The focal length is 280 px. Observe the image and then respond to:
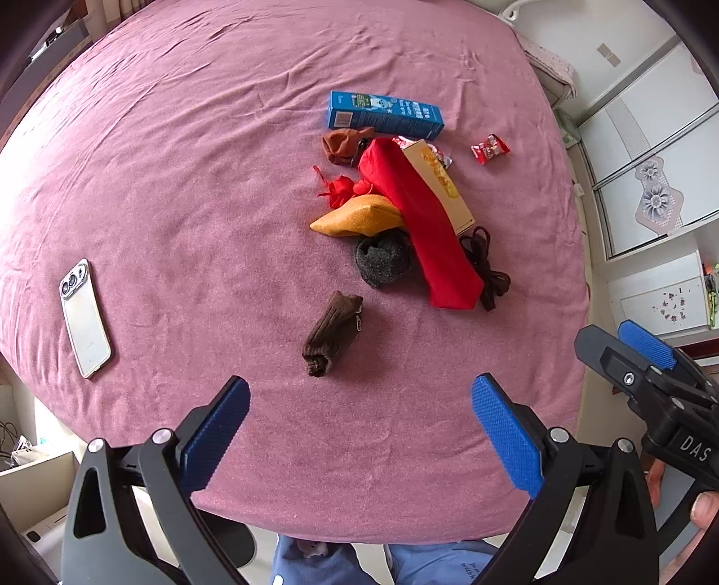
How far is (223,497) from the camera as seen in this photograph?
225 mm

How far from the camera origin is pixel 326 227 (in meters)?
0.291

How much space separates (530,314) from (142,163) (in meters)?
0.637

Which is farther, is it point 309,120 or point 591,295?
point 591,295

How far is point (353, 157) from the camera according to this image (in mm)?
333

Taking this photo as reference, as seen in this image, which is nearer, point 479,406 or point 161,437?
point 161,437

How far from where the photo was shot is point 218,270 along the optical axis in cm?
28.6

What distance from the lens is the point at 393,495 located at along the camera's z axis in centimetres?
26.2

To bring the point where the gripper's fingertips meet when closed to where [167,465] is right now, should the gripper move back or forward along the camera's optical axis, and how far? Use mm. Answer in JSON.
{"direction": "back", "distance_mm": 76}

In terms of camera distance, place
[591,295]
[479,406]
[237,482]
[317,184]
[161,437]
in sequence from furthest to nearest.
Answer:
[591,295] > [317,184] > [237,482] > [479,406] > [161,437]

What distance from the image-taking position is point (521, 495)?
0.286 m

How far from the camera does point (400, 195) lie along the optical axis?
0.234 metres

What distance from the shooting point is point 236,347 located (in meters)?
0.275

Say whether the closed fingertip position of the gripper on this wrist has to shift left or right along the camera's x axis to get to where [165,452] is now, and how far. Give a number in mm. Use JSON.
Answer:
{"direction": "left", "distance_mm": 59}

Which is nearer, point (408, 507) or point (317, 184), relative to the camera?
point (408, 507)

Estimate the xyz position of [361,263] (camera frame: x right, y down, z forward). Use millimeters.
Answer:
(1, -38, 275)

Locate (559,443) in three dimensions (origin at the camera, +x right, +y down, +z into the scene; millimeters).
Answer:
(63, 45, 62)

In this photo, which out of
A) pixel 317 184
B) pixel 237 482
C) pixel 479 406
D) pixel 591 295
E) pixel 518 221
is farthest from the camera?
pixel 591 295

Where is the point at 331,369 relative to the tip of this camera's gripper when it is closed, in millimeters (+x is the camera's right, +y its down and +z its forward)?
(-31, 38, 157)

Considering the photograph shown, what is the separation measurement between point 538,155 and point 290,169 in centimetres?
53.1

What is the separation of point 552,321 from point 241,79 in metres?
0.687

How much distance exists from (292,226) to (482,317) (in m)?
0.265

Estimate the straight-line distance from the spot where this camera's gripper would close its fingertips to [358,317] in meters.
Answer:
0.169

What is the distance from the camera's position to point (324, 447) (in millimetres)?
268

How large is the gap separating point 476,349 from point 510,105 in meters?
0.614

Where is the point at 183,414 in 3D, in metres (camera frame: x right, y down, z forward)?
(-0.196, 0.126, 0.242)

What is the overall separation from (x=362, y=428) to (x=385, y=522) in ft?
0.415
